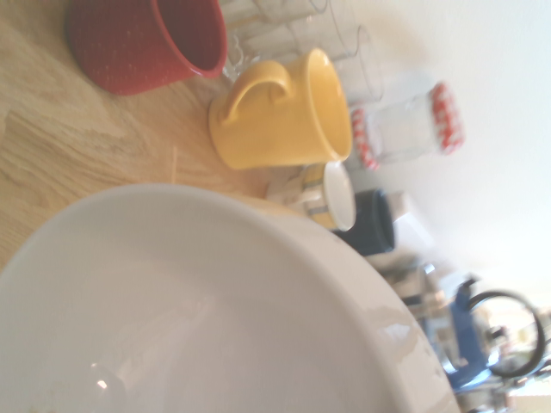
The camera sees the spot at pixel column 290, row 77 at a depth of 43.8 centimeters.
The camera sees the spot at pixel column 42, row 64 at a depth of 33.1 centimeters.
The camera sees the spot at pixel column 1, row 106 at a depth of 29.9 centimeters.
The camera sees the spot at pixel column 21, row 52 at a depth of 31.8 centimeters.
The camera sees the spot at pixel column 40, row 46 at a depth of 33.1 centimeters.
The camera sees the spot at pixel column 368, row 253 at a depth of 67.2 centimeters.
